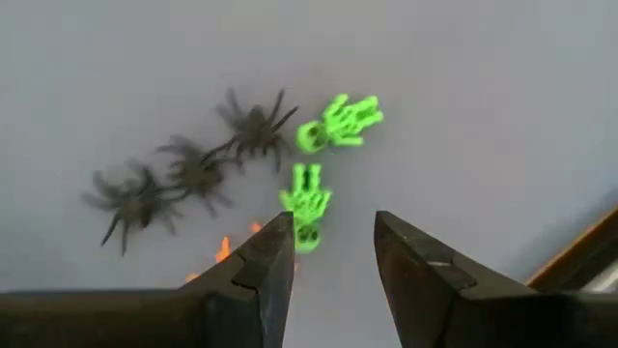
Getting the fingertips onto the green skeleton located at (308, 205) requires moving 0.010 m to the left, 0.000 m up and 0.016 m forward.
